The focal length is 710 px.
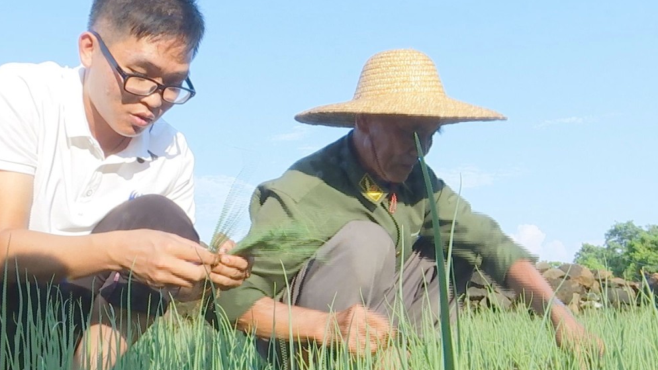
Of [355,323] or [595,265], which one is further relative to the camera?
[595,265]

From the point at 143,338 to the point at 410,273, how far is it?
102cm

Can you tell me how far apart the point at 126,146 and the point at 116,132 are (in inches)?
2.7

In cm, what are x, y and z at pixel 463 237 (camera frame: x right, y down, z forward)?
(46, 18, 246)

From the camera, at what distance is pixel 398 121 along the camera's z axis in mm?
2228

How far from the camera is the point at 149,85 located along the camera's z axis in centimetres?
201

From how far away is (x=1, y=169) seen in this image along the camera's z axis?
5.95 ft

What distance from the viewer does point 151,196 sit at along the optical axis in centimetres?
203

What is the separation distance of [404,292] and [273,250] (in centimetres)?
94

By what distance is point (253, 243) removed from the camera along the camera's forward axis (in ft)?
5.09

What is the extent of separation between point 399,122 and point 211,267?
0.89 meters

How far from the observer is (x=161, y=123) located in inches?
93.0

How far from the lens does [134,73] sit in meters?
2.00

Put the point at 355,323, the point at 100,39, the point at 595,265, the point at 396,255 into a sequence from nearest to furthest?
the point at 355,323 < the point at 100,39 < the point at 396,255 < the point at 595,265

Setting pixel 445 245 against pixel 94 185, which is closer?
pixel 94 185

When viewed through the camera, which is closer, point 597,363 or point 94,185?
point 597,363

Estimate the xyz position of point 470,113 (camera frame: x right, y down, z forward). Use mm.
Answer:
(494, -249, 2476)

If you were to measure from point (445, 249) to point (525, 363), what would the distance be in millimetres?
846

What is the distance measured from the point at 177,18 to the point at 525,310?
1.40 m

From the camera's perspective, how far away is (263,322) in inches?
75.8

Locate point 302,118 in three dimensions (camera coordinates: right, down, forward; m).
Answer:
(-0.10, -0.26, 2.75)

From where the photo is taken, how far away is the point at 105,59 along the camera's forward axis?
2028mm

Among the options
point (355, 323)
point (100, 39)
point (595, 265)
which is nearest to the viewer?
point (355, 323)
